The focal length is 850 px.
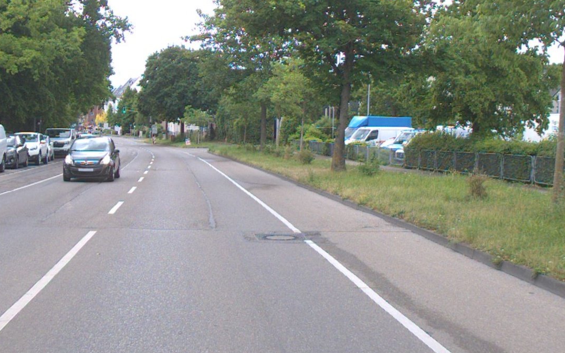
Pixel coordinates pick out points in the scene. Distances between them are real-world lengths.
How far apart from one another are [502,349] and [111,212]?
1134 centimetres

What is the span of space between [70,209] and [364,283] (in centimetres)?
936

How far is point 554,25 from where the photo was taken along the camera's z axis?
41.8 ft

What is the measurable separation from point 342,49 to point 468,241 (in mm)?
19065

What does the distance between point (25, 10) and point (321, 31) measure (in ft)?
82.6

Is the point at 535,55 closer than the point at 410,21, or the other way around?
the point at 410,21

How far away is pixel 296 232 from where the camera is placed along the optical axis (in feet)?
46.3

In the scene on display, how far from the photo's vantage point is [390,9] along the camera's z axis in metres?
26.7

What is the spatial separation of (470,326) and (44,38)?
5517 centimetres

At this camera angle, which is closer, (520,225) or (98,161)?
(520,225)

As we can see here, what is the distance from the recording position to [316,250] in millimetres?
11901

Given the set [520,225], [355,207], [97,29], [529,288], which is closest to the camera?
[529,288]

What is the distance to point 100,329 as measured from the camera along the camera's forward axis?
679cm

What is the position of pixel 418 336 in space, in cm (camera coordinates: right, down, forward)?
(107, 121, 691)

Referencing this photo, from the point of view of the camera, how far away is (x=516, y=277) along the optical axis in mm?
10082

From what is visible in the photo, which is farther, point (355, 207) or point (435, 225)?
point (355, 207)

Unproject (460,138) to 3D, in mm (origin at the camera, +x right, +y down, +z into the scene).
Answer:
(7944, -1649, 38703)

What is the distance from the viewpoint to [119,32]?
71.6 m

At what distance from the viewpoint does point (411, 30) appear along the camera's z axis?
2824 centimetres

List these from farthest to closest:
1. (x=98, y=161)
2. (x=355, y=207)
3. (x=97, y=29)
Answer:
(x=97, y=29), (x=98, y=161), (x=355, y=207)

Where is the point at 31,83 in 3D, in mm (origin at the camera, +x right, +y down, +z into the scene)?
(-16852, -5935, 55847)

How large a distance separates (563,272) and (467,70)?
26.3m

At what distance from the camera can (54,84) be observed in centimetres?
5702
